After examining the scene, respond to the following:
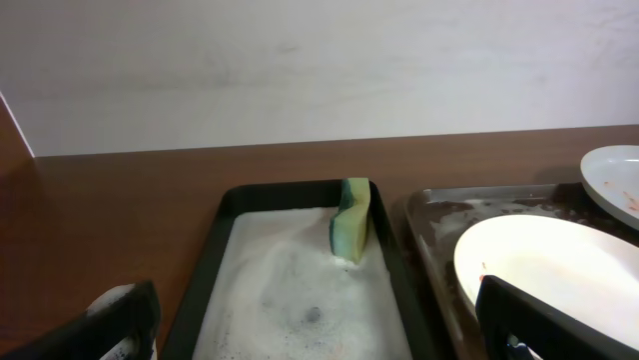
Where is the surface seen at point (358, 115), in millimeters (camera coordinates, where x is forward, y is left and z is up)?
(606, -72, 121)

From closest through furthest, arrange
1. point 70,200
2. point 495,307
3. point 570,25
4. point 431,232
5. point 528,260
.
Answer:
point 495,307 < point 528,260 < point 431,232 < point 70,200 < point 570,25

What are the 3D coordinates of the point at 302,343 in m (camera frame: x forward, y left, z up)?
(0.265, 0.015, -0.134)

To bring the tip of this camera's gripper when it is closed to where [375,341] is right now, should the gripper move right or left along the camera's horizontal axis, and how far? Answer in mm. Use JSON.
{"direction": "right", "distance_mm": 46}

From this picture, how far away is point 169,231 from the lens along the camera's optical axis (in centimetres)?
41.1

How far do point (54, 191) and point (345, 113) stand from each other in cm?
50.5

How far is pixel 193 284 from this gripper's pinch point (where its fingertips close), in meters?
0.24

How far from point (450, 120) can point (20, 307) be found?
66.5cm

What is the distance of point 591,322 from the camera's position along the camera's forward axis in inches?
10.59

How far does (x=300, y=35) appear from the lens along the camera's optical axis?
53.8 cm

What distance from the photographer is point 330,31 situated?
53.6cm

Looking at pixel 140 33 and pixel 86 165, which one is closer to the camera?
pixel 140 33

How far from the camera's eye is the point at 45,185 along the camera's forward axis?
0.54 metres

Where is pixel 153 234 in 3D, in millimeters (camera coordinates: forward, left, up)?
(409, 212, -68)

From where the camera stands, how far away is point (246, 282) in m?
0.33

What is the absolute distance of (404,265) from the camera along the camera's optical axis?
0.29 metres

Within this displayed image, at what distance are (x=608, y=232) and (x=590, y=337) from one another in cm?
40.4

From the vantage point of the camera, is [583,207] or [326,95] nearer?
[583,207]

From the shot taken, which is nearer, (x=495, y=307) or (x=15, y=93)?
(x=495, y=307)

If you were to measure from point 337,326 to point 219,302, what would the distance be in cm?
11.5

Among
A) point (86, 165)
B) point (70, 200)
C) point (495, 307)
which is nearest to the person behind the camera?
point (495, 307)

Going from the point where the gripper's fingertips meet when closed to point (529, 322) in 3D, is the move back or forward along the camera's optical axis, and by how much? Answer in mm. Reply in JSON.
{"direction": "back", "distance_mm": 22}

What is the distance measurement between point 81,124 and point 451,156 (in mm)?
678

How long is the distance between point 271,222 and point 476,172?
322 millimetres

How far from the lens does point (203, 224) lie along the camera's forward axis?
0.42 metres

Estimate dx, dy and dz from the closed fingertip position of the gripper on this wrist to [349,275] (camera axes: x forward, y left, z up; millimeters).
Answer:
(232, -31, -62)

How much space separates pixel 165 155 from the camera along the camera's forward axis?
0.61 m
